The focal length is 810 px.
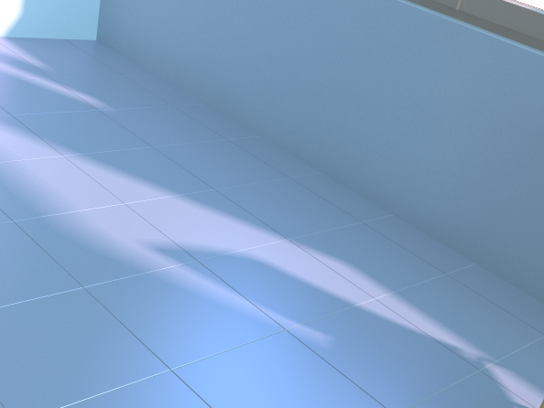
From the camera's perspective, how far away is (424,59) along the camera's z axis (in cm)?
283

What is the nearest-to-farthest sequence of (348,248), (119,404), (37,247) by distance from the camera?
(119,404)
(37,247)
(348,248)

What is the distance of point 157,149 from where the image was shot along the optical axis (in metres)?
2.96

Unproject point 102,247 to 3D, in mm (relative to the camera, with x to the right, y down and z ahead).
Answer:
(-467, 120, 2208)

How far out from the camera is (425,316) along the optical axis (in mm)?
2361

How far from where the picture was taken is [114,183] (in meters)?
2.60

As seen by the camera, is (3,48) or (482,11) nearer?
(482,11)

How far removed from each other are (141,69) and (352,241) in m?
1.60

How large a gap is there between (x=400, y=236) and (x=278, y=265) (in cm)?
61

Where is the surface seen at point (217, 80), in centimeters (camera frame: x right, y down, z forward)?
(-24, -54, 351)

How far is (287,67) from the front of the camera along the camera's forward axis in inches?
128

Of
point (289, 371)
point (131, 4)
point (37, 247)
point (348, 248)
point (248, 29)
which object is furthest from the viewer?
point (131, 4)

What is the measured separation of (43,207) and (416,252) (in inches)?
48.4

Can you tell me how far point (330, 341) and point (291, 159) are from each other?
125cm

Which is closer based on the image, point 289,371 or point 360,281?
point 289,371

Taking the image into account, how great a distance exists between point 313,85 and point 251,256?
1.00 meters

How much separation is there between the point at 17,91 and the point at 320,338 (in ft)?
5.60

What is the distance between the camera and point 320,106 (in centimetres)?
315

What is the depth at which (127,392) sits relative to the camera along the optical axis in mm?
1697

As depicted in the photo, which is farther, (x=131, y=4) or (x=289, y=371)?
(x=131, y=4)

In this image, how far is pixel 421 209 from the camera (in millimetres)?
2910

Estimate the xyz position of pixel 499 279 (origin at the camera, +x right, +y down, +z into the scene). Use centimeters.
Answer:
(74, 25, 273)

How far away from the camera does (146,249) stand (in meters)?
2.27
